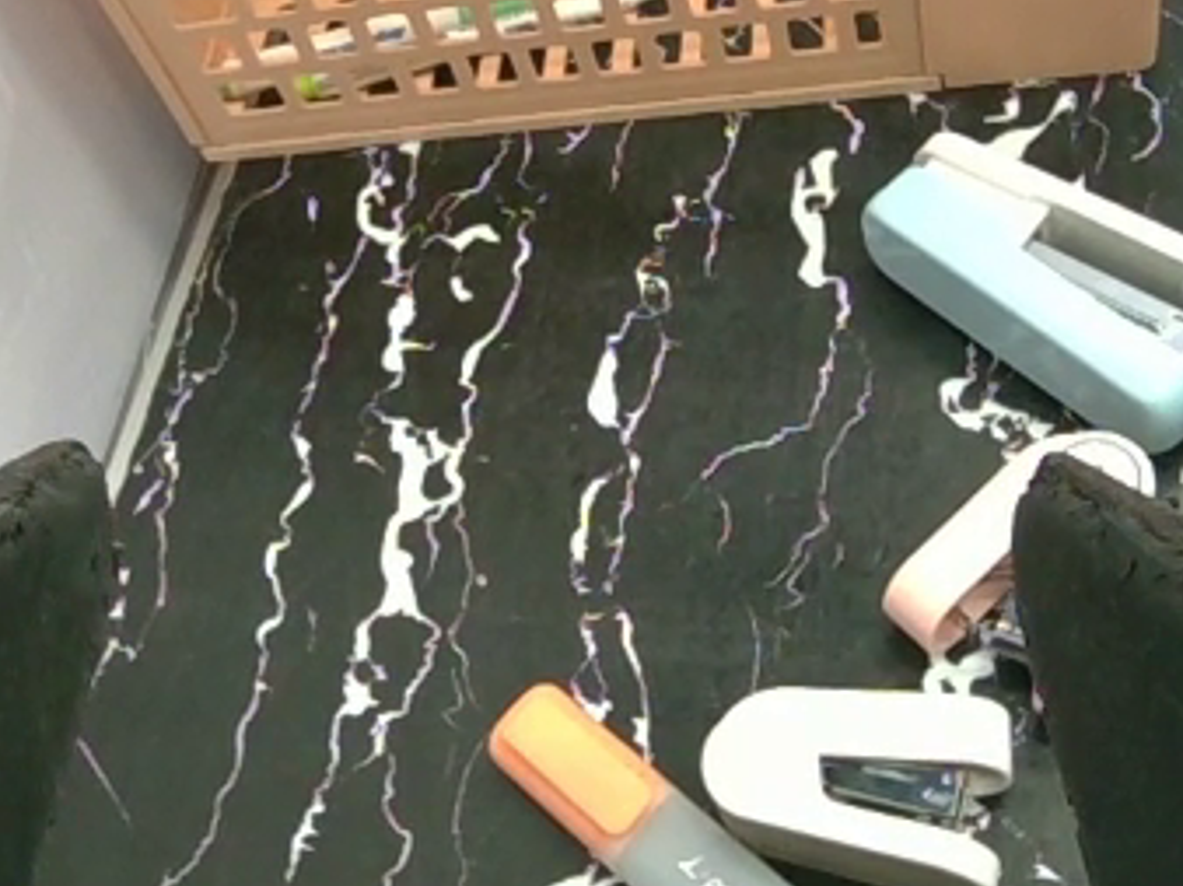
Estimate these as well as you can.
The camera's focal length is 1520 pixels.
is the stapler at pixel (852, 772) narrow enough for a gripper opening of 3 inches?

Yes

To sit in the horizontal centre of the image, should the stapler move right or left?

Left

